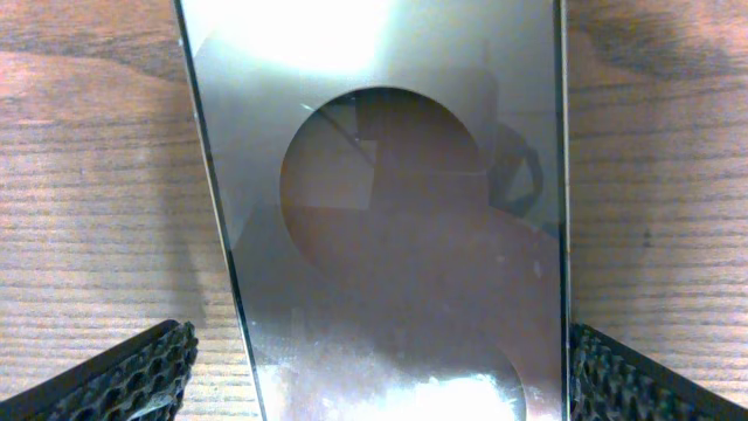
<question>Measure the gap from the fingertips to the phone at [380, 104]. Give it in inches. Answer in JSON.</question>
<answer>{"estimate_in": 2.3}</answer>
